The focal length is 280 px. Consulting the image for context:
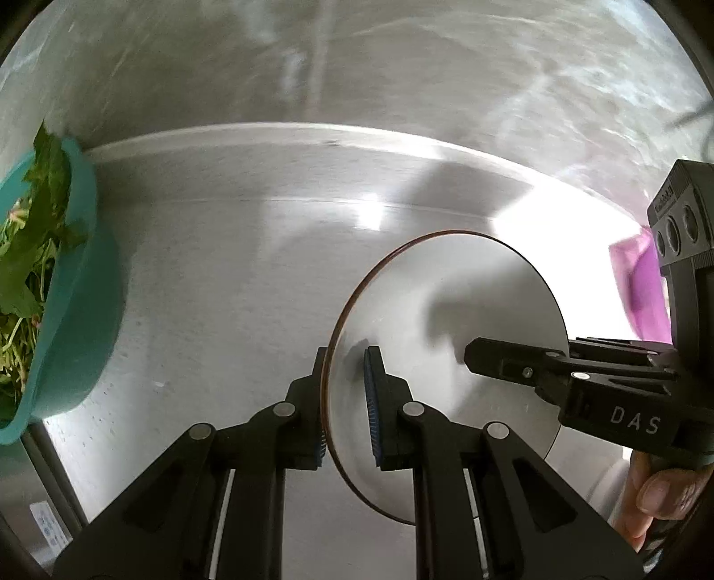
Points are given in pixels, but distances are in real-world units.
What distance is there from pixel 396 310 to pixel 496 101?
0.617ft

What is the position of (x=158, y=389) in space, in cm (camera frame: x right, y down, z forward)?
(-14.1, 6.3, 16.3)

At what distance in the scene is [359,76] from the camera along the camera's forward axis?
0.470ft

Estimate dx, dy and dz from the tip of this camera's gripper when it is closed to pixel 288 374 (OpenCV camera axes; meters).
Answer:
(-0.042, 0.014, 0.056)

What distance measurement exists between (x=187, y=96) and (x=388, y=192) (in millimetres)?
190

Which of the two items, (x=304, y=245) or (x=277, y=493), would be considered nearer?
(x=277, y=493)

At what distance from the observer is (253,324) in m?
0.191

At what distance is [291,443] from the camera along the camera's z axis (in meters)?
0.070

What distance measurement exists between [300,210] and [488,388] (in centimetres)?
19.5

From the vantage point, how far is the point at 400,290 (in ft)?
0.430

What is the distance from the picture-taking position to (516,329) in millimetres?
135

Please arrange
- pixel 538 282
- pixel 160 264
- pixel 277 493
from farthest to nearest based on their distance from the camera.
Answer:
1. pixel 160 264
2. pixel 538 282
3. pixel 277 493

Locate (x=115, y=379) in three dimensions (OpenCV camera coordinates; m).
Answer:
(-0.184, 0.059, 0.156)

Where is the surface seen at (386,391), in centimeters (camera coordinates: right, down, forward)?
(1.3, 3.0, 9.2)

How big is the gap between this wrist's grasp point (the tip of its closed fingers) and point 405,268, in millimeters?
58

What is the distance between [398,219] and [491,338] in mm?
141

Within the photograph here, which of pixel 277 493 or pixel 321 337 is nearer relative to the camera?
pixel 277 493

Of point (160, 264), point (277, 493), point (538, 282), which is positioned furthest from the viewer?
point (160, 264)

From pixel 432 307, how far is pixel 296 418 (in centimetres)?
9.4

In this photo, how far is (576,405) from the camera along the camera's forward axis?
3.22 inches

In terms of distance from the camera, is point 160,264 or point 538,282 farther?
point 160,264

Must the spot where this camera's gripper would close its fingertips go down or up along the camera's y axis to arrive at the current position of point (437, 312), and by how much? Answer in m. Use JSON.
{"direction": "up", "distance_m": 0.031}

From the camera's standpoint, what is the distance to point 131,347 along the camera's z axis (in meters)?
0.166

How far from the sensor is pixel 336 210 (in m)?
0.230

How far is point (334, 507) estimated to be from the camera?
16.4 cm

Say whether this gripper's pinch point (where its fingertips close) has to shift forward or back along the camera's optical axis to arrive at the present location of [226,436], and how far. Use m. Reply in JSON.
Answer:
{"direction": "back", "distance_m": 0.061}

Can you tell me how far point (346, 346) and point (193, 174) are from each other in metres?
0.185
